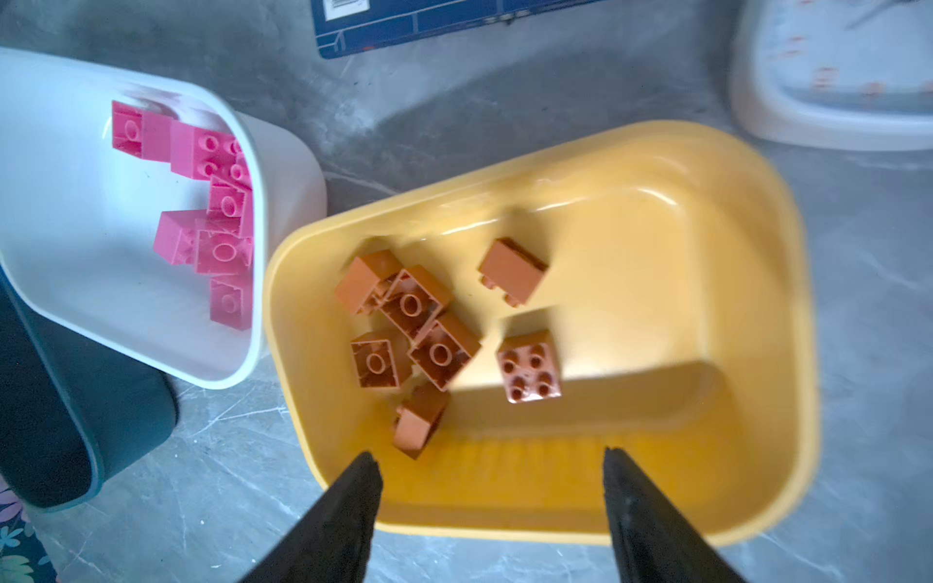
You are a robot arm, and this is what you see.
What sign is the yellow bin at x=656, y=213's horizontal offset from centre if leftward counts as positive, negative or positive? Format: JSON
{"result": "negative"}
If I flick the yellow bin at x=656, y=213 sideways toward whichever left-or-right border of the image is closest, does it go left or right? Format: JSON
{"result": "right"}
